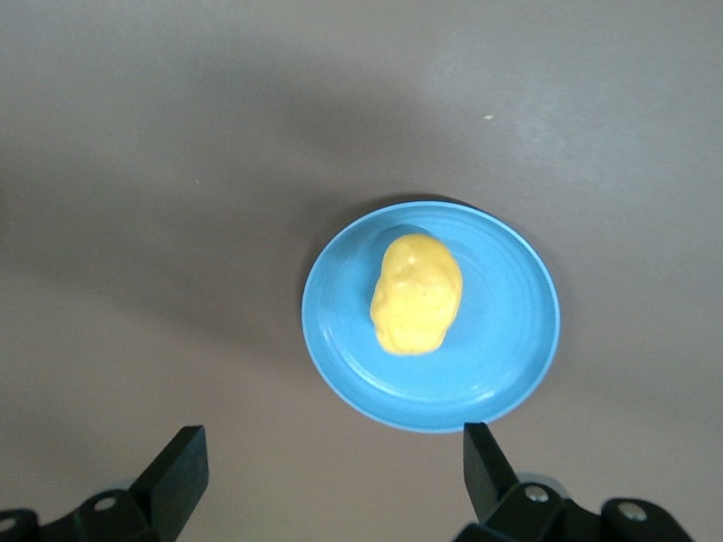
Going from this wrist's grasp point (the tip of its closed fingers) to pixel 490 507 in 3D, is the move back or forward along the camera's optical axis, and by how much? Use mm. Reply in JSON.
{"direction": "back", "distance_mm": 49}

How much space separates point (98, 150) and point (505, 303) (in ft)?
1.175

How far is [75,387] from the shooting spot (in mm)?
457

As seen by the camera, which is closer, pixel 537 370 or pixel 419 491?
pixel 537 370

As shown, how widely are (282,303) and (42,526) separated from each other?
0.920ft

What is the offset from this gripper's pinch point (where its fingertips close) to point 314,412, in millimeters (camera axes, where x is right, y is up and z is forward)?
(-36, -73, 250)

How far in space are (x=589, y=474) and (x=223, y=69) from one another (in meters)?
0.456

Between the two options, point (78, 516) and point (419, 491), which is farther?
point (419, 491)

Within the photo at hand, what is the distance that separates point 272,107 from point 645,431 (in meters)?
0.401

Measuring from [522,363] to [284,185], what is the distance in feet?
0.778

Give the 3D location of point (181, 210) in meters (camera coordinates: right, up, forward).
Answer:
(-0.155, 0.053, 0.370)

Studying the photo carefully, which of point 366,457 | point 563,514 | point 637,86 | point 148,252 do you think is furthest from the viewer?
point 366,457

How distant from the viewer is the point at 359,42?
305 mm

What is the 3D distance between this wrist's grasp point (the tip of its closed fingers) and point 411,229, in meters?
0.201

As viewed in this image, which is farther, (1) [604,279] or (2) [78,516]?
(1) [604,279]

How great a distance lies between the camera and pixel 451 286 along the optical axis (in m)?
0.301

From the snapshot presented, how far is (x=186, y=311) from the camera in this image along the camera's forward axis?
401 mm

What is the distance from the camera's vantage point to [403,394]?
0.377 metres

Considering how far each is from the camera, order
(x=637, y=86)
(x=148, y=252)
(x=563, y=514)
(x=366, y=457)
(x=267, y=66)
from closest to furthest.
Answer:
1. (x=563, y=514)
2. (x=637, y=86)
3. (x=267, y=66)
4. (x=148, y=252)
5. (x=366, y=457)

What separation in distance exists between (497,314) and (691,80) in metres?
0.200

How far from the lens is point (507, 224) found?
327 mm

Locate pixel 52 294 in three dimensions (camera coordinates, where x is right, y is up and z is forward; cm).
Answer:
(-30.4, -2.1, 42.2)

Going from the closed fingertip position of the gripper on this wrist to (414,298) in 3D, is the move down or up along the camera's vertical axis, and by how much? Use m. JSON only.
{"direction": "up", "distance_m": 0.042}

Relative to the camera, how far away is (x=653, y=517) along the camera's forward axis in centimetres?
9.3

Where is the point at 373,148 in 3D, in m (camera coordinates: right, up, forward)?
(0.007, 0.093, 0.326)

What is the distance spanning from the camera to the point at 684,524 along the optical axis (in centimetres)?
38.5

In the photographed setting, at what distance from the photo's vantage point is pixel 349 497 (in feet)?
1.449
